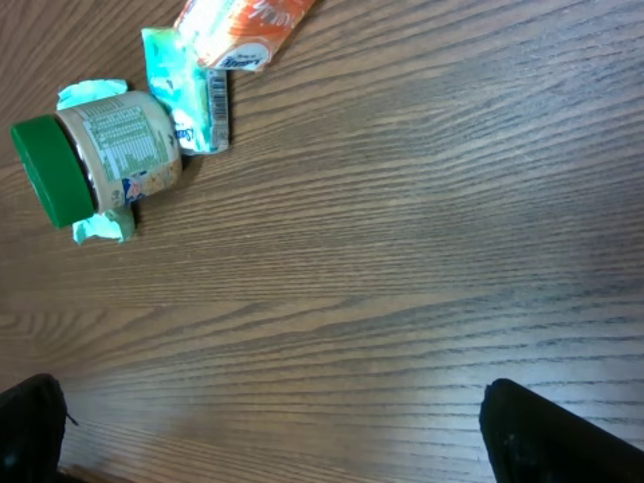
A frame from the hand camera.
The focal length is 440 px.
Which side of the photo, top or bottom, should a crop start from so that the orange-and-white packet at 236,31 disappears before the jar?
A) top B) bottom
A
After an up-down flip of the picture, where would the jar sit relative to the orange-and-white packet at 236,31: right or left?
A) right B) left
B
To widen the gap between the orange-and-white packet at 236,31 and the jar, which way in the picture should the orange-and-white packet at 236,31 be slid, left or right?
A) right B) left
A
Would tapping the small packet at 187,86 from the right move it closer to the middle of the image?
A) no B) yes
A
In pixel coordinates with the origin at the top-left and y increasing downward, which has the smaller y value: the jar or the orange-and-white packet at 236,31?
A) the jar B) the orange-and-white packet
B
